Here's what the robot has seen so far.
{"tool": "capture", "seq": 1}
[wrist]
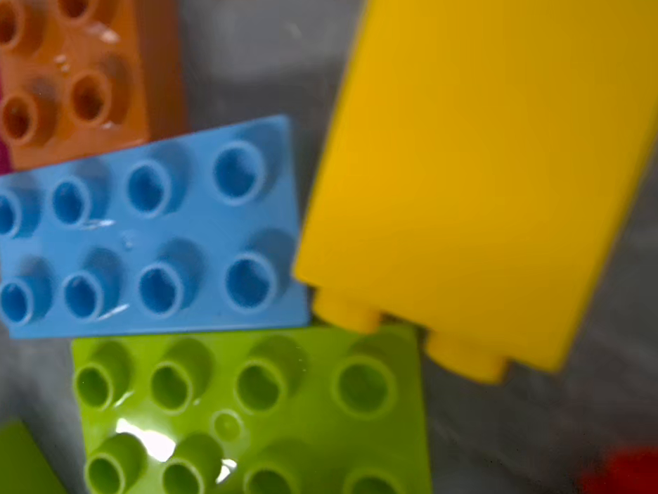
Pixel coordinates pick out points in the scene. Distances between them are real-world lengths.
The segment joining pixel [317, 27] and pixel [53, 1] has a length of 0.048 m.
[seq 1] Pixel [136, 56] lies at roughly 0.077 m from the camera.
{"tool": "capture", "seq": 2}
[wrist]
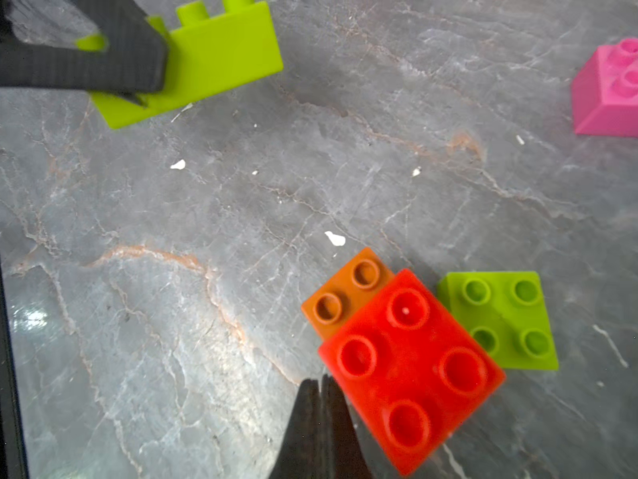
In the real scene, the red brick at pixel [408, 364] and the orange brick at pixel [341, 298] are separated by 0.029 m, point to point.
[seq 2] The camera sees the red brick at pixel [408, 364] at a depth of 0.066 m.
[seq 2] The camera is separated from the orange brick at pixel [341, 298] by 0.089 m.
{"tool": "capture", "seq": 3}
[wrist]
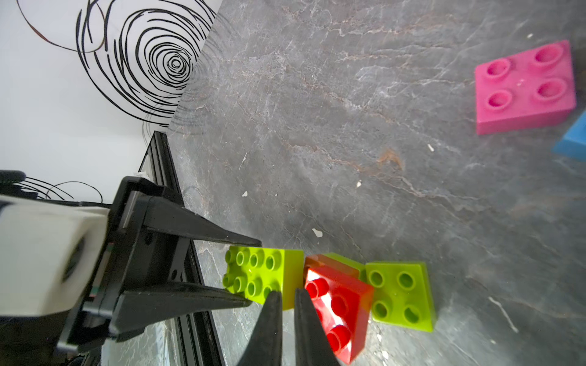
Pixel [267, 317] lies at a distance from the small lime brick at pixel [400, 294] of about 0.085 m.
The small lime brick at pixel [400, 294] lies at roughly 0.117 m from the camera.
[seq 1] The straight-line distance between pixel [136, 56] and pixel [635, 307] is 0.090 m.
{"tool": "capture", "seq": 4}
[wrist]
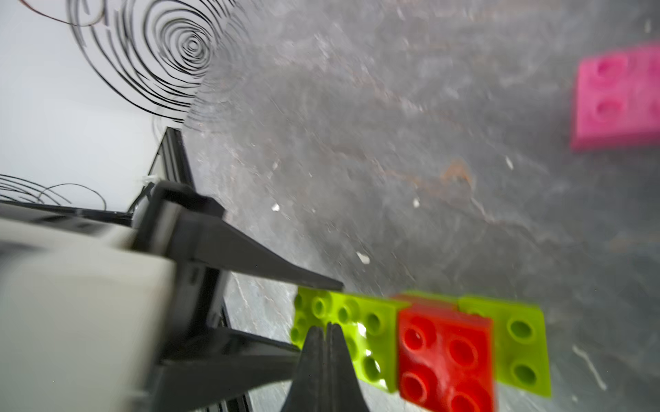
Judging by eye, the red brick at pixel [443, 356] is 0.084 m from the camera.
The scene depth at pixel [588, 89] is 0.098 m.
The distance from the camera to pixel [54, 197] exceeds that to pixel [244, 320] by 0.277 m.
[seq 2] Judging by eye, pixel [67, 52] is 0.073 m from the camera.
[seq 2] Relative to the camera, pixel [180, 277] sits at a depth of 0.149 m.
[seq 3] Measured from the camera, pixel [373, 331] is 0.142 m away.
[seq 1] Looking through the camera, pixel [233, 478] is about 0.079 m away.
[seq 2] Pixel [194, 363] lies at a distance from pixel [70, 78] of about 0.115 m.
